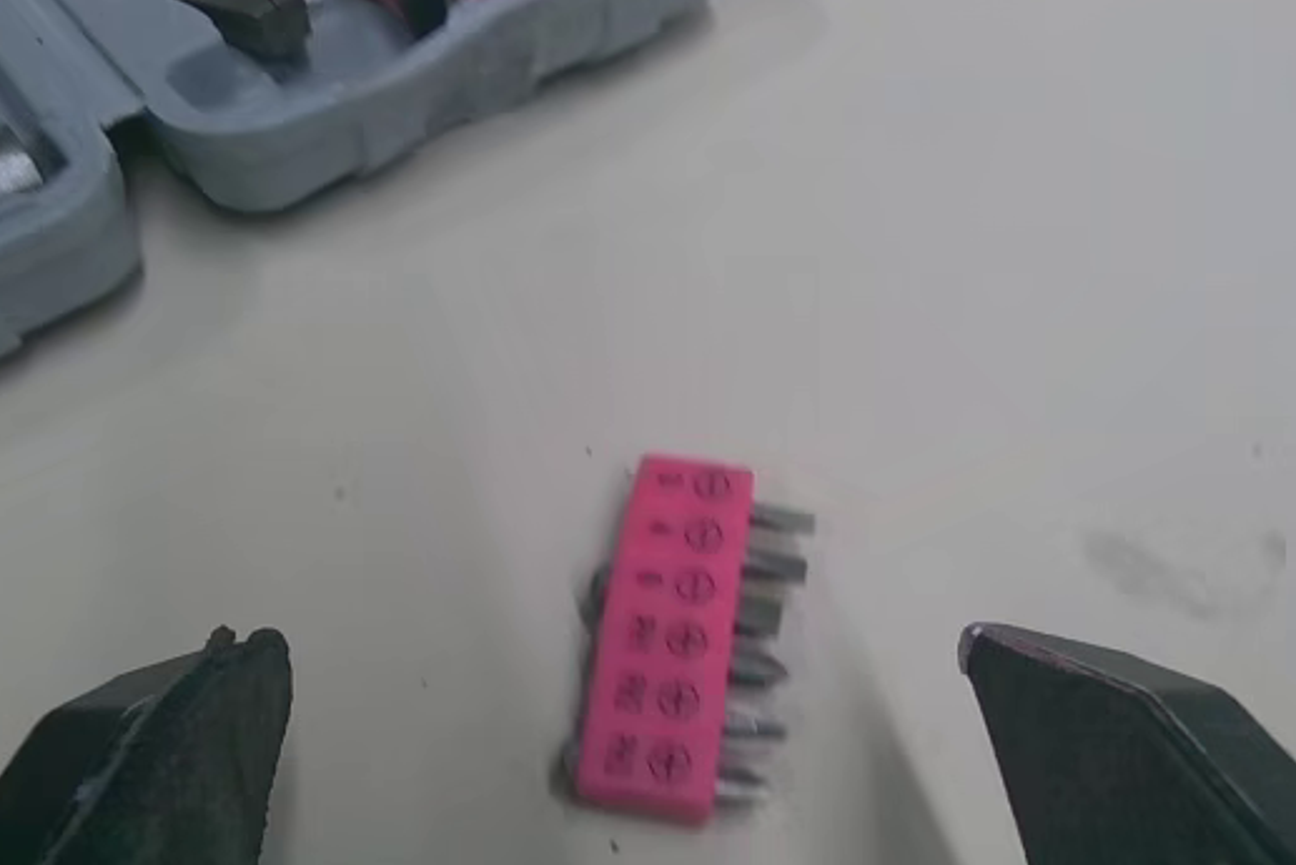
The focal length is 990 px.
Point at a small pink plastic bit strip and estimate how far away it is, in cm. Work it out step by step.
Position in the image: (683, 610)
Opposite edges: (597, 629), (765, 652)
Size in the image = √((765 - 597)² + (652 - 629)²) = 170 px
Actual size ≈ 2.1 cm
Distance = focal length · actual size / size in the image = 990 · 2.1 / 170 = 12.2 cm
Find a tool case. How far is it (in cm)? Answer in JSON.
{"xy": [66, 46], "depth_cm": 17.0}
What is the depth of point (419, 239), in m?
0.16
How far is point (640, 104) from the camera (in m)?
0.18
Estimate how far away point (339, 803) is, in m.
0.11
